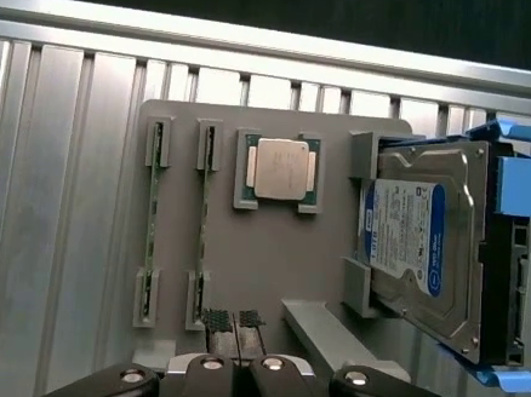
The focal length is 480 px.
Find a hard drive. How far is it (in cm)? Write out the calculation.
Location: (445, 257)
Endpoints: (440, 341), (447, 143)
Size in the image = √((447 - 440)² + (341 - 143)²) = 198 px
Real size ≈ 10.1 cm
Distance = focal length × real size / size in the image = 480 × 10.1 / 198 = 24.5 cm
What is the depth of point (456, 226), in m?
0.23
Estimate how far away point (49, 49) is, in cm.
35.9
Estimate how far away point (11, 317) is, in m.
0.35
